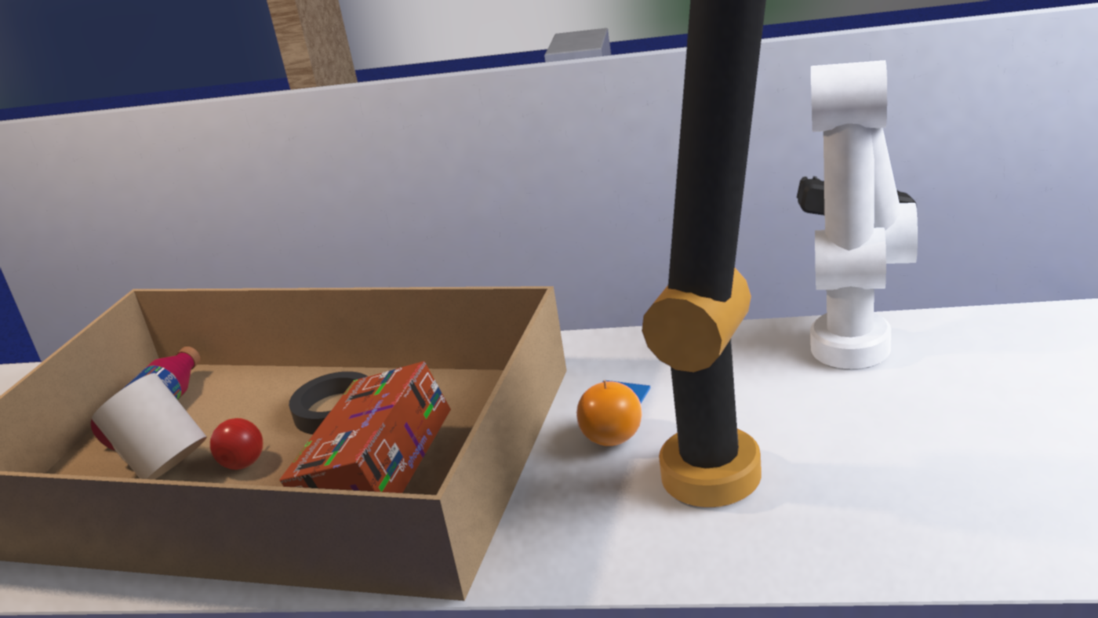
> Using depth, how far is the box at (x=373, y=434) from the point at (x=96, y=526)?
29.4 cm.
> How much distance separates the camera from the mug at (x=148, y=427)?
115.6 cm.
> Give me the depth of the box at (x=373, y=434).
106.2 cm.
